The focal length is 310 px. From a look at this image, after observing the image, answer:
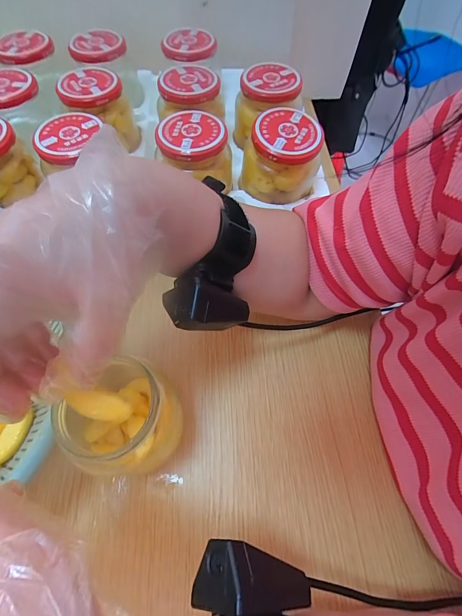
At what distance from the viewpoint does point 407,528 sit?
266mm

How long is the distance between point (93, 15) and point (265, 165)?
41.8 centimetres

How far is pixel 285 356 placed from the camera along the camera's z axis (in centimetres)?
33.8

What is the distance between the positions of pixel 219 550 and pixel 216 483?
12.0 cm

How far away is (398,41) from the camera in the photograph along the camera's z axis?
0.842 meters

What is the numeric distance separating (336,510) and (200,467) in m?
0.126

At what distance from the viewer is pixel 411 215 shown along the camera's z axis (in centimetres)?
21.9

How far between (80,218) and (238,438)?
0.794ft

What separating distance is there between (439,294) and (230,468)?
0.231 meters

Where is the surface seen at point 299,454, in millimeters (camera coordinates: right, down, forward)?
(64, 138, 290)

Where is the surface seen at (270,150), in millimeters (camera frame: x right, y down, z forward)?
(38, -152, 298)

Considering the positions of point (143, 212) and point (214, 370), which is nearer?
point (143, 212)

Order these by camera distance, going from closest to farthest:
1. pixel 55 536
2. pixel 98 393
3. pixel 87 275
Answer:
1. pixel 55 536
2. pixel 87 275
3. pixel 98 393

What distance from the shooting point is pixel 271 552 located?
0.841ft

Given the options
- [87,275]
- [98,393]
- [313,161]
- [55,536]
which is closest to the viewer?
[55,536]

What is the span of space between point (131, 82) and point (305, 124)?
0.297m

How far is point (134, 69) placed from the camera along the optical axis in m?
0.450

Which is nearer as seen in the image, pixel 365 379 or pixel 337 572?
pixel 337 572

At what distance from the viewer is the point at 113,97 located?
1.142 feet

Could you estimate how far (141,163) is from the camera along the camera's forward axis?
163 mm

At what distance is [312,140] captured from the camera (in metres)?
0.301

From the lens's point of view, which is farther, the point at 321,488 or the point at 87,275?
the point at 321,488

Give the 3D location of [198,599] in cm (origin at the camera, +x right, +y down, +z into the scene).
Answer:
(-1.7, 14.9, 15.8)
